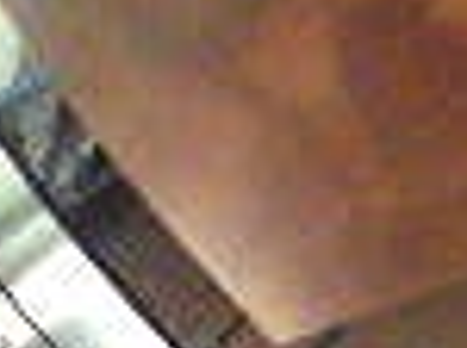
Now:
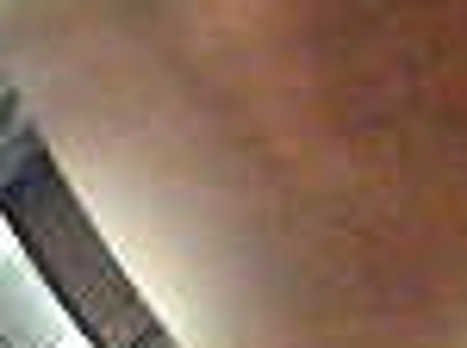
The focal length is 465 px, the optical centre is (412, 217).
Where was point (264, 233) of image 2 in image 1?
[267, 151]
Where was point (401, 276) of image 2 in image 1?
[366, 152]
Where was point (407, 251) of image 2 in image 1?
[365, 129]
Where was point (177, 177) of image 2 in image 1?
[200, 128]
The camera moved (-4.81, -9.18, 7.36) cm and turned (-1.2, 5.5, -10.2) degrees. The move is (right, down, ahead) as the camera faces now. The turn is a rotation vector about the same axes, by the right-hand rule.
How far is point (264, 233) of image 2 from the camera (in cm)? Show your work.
Same point in image 1: (267, 151)
Lens distortion: small
With the camera's turn undone = (267, 151) rotated by (1.2, -5.5, 10.2) degrees = (232, 109)
Disparity in y = 109 - 233 = -124 px
Pixels from centre = 109 - 217 = -108 px
Depth = (focal length * move down - pixels from centre * move ahead) / disparity = (465 * (-9.18) - (-108) * 7.36) / (-124) = (-4268.7 - (-794.88)) / (-124) = -3473.82 / (-124) = 28.0 cm
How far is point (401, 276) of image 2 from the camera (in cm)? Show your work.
Same point in image 1: (366, 152)
Lens distortion: small
With the camera's turn undone = (366, 152) rotated by (1.2, -5.5, 10.2) degrees = (334, 130)
Disparity in y = 130 - 276 = -146 px
Pixels from centre = 130 - 217 = -87 px
Depth = (focal length * move down - pixels from centre * move ahead) / disparity = (465 * (-9.18) - (-87) * 7.36) / (-146) = (-4268.7 - (-640.32)) / (-146) = -3628.38 / (-146) = 24.9 cm
